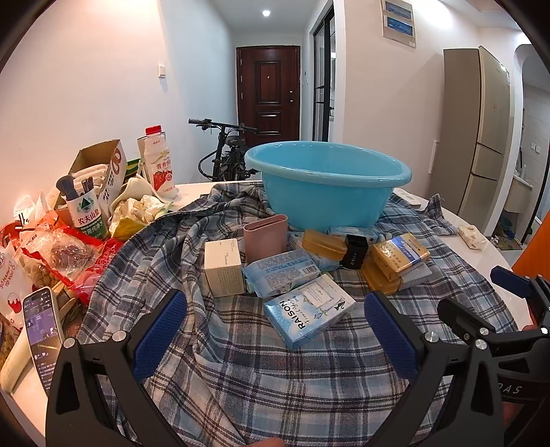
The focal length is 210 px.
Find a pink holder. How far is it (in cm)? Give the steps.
Position in the image: (265, 237)
Opposite edges: (244, 245), (287, 231)
Apparent size = √((287 - 244)² + (245 - 231)²) = 45 px
Real size ≈ 6.0 cm
Distance from the camera = focal length · real size / apparent size = 210 · 6.0 / 45 = 28.0 cm
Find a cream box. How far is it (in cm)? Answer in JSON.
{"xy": [223, 266], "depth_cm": 22.0}
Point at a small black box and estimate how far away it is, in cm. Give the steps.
Position in the image: (354, 251)
Opposite edges: (351, 270), (358, 235)
Apparent size = √((358 - 351)² + (270 - 235)²) = 36 px
Real size ≈ 4.9 cm
Distance from the camera = focal length · real size / apparent size = 210 · 4.9 / 36 = 28.6 cm
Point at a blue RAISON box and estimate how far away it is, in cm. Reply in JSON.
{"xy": [309, 315], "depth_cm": 19.9}
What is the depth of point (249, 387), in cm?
14.2
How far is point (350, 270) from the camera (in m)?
0.281
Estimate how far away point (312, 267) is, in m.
0.240
